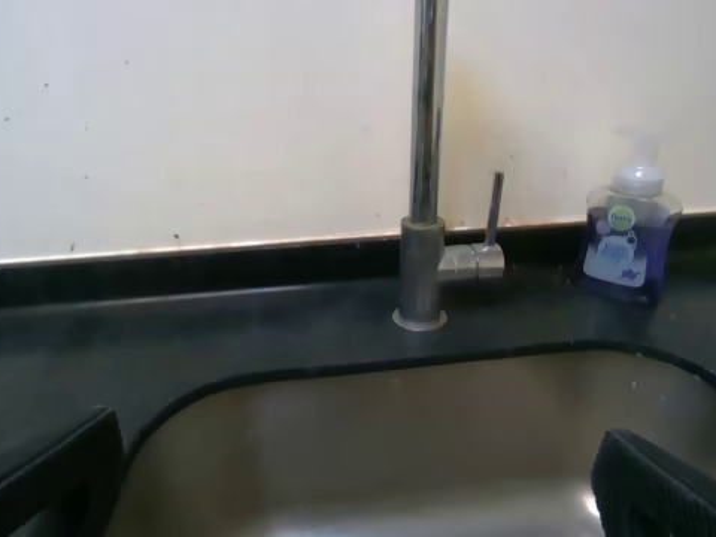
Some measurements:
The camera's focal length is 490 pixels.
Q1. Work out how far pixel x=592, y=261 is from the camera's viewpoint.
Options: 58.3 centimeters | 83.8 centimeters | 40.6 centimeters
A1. 40.6 centimeters

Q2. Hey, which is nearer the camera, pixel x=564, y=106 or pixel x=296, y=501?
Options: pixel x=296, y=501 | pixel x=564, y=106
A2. pixel x=296, y=501

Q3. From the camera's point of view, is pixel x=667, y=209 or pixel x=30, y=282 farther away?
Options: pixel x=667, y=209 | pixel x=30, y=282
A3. pixel x=30, y=282

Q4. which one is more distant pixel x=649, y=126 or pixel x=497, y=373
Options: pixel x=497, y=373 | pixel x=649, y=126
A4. pixel x=649, y=126

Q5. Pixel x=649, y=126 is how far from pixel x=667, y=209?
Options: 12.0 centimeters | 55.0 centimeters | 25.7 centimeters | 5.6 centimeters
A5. 12.0 centimeters

